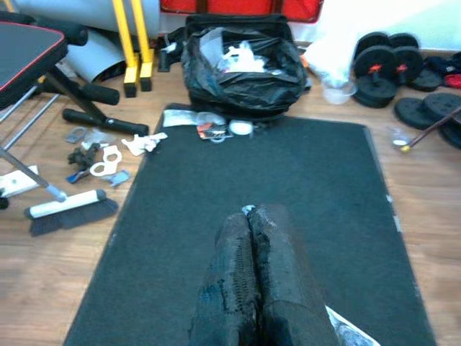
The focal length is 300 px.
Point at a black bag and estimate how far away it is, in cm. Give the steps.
Location: (235, 95)
Opposite edges: (183, 66), (303, 68)
Size in pixels = √((303 - 183)² + (68 - 66)²) = 120 px
Real size ≈ 46.8 cm
Distance from the camera = focal length × real size / size in pixels = 300 × 46.8 / 120 = 117.0 cm
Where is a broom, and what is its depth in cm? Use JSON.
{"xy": [66, 213], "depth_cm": 87.8}
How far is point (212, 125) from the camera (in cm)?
121.4
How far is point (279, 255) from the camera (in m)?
0.068
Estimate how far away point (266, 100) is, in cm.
115.2
